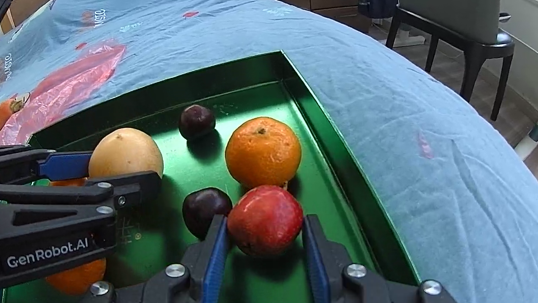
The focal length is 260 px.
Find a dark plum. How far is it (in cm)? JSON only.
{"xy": [206, 211], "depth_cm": 13.0}
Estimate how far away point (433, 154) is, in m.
0.145
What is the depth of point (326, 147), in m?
0.164
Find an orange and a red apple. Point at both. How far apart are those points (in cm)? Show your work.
Orange: at (263, 152), depth ≈ 13.8 cm
Red apple: at (265, 219), depth ≈ 10.6 cm
Offset in the image plane ≈ 2.8 cm
Depth offset = 13.8 - 10.6 = 3.2 cm
Total distance = sqrt(offset in the image plane^2 + depth offset^2) = sqrt(2.8^2 + 3.2^2) = 4.3 cm
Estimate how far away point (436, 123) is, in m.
0.164
